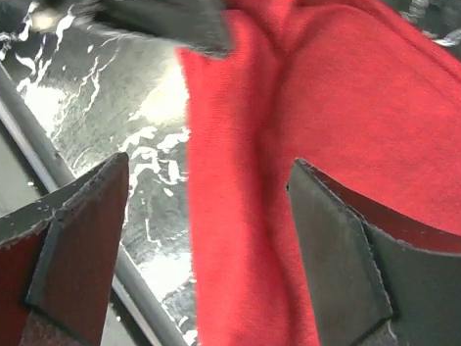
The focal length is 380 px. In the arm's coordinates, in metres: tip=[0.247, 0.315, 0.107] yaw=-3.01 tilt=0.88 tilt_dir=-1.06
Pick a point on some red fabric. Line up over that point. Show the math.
Red fabric: pixel (329, 81)
Spot straight below the gripper: (268, 137)
Gap right in the image: about 0.036 m
Gap up in the image: about 0.034 m
Image right, in the arm's axes = (cos(yaw), sin(yaw)) = (cos(-3.01), sin(-3.01)) = (-0.991, -0.131)
Image up, in the arm's axes = (-sin(yaw), cos(yaw)) = (0.131, -0.991)
Move = gap right * image right + gap up * image up = 0.036 * (-0.991, -0.131) + 0.034 * (0.131, -0.991) = (-0.031, -0.038) m
Goal = tip + move = (0.247, 0.315) + (-0.031, -0.038) = (0.216, 0.277) m
Length of the move = sqrt((-0.031)^2 + (-0.038)^2) = 0.049 m
Lined up before the move (within 0.02 m)? 0.049 >= 0.02, so no
